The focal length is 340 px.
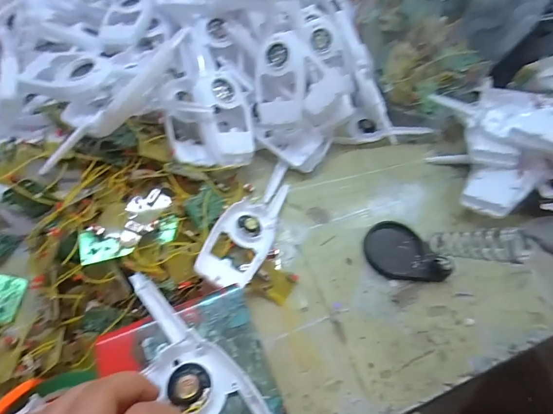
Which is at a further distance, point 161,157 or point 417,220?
point 417,220

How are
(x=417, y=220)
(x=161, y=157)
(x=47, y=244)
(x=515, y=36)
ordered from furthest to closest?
(x=515, y=36)
(x=417, y=220)
(x=161, y=157)
(x=47, y=244)

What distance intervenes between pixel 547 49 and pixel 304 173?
0.378 meters

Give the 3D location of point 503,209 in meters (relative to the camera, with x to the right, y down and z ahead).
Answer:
(0.253, 0.003, 0.382)

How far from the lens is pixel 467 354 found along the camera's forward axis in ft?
1.113

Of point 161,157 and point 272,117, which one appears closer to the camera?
point 161,157

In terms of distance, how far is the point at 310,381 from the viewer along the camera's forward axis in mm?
317

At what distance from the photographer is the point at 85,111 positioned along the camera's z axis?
35.2 centimetres

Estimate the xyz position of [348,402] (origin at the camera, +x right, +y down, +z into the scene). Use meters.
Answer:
(0.065, 0.177, 0.310)

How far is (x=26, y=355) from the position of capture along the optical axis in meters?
0.302

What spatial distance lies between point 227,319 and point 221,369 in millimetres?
36

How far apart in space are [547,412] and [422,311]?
86.5cm

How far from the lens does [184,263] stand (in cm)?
32.3

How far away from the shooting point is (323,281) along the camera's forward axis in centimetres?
37.0

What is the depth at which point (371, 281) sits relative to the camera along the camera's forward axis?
0.372 meters

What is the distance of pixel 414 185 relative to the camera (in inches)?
17.54

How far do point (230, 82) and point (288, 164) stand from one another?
0.121m

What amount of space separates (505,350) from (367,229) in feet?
0.588

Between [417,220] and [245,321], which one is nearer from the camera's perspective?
[245,321]

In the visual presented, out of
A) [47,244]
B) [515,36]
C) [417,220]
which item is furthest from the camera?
[515,36]

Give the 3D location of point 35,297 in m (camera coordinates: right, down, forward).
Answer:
(-0.224, 0.085, 0.319)

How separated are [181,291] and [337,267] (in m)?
0.167

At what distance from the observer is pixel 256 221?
1.240ft
